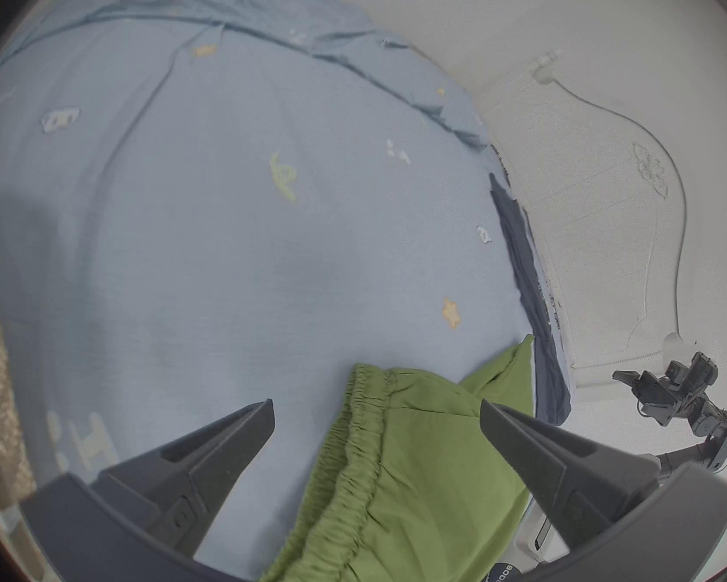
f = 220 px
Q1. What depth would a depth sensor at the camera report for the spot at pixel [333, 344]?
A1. 16.0cm

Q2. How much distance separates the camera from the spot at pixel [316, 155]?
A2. 20.6cm

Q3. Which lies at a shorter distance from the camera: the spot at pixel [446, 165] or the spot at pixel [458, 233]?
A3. the spot at pixel [458, 233]

